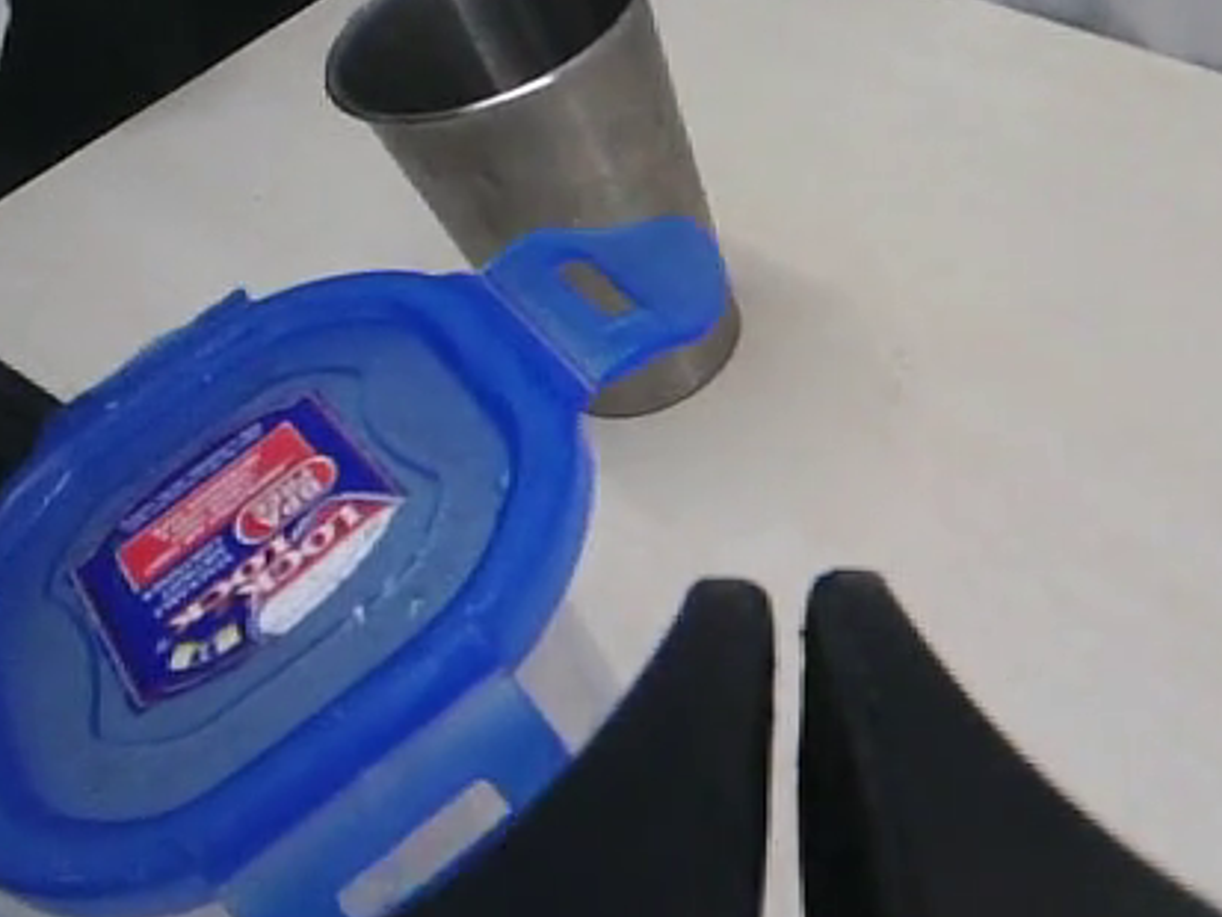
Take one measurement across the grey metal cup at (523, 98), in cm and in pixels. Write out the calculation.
Physical size ≈ 7.2 cm
Edges: (376, 132), (665, 66)
Size in pixels = √((665 − 376)² + (132 − 66)²) = 296 px
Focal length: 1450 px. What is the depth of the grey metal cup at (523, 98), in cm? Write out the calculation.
Depth = focal length × physical size / size in pixels = 1450 × 7.2 / 296 = 35.3 cm
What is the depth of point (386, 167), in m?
0.563
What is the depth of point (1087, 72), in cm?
48.2
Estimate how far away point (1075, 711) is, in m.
0.320
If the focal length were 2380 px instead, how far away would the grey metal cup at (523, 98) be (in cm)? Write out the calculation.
Depth = focal length × physical size / size in pixels = 2380 × 7.2 / 296 = 57.9 cm
